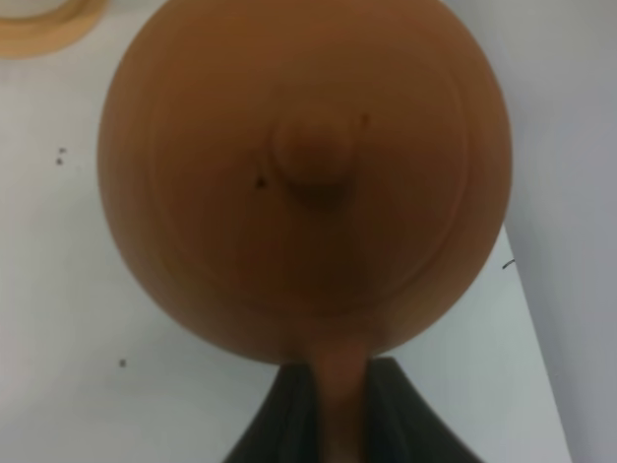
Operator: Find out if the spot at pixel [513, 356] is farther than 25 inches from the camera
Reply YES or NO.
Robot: NO
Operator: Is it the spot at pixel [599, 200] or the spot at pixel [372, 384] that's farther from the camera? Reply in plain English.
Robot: Comparing the spot at pixel [372, 384] and the spot at pixel [599, 200], the more distant object is the spot at pixel [599, 200].
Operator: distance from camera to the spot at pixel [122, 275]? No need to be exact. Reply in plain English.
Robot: Measured from the camera, the spot at pixel [122, 275] is 8 inches away.
